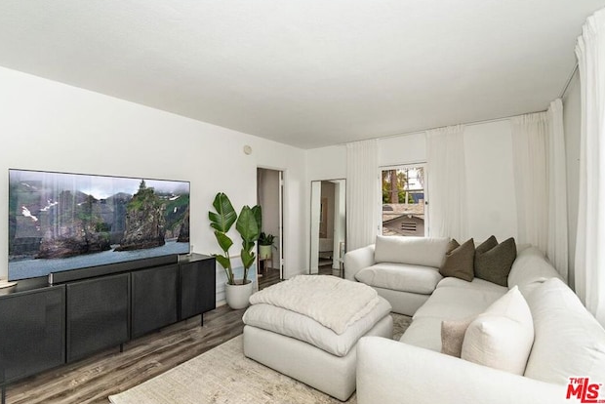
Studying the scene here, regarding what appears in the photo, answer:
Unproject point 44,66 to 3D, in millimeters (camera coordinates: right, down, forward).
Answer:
(-2123, -1110, 2277)

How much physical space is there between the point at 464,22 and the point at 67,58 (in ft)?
9.40

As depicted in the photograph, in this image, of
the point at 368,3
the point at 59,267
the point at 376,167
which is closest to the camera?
the point at 368,3

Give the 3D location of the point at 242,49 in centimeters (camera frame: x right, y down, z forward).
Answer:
(-44, -111, 203)

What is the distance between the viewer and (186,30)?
1.81 metres

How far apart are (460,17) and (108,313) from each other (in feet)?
11.3

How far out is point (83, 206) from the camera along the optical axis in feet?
8.14

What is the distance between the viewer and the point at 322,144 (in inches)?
209

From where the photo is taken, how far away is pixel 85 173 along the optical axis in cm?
276

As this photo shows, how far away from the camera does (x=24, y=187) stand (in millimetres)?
2169

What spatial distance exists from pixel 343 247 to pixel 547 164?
3159 mm

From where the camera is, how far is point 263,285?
4.84m

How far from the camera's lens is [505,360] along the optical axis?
1.18m

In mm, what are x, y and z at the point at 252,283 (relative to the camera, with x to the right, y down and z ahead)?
(-720, 1164, 3994)

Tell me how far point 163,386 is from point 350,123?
3542 mm

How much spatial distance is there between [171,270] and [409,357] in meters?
2.45

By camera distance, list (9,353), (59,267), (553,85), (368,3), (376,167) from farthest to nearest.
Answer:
(376,167) → (553,85) → (59,267) → (9,353) → (368,3)

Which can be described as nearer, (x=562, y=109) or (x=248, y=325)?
(x=248, y=325)

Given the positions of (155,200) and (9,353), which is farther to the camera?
(155,200)

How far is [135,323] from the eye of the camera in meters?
2.58

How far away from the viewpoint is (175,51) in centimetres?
205

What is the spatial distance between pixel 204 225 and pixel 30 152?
6.17ft
